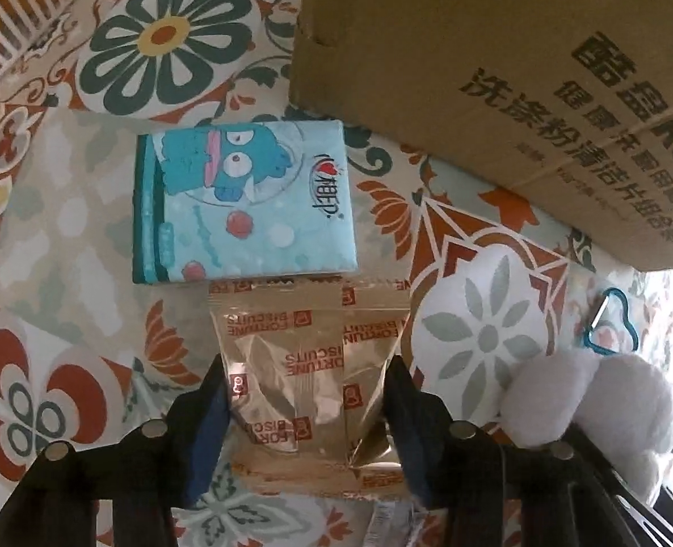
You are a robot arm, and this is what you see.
Q: which one closer to camera, the large brown cardboard box at [539, 32] or the blue tissue pack at [244, 202]?
A: The large brown cardboard box
Q: Please tell me the depth of the spot at pixel [597, 250] as seen from the camera.
A: 16.2 centimeters
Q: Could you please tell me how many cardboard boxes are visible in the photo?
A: There is one cardboard box visible.
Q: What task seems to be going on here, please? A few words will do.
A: Grasping a shiny gold-coloured packet
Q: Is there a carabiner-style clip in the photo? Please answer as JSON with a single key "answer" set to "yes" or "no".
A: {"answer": "yes"}
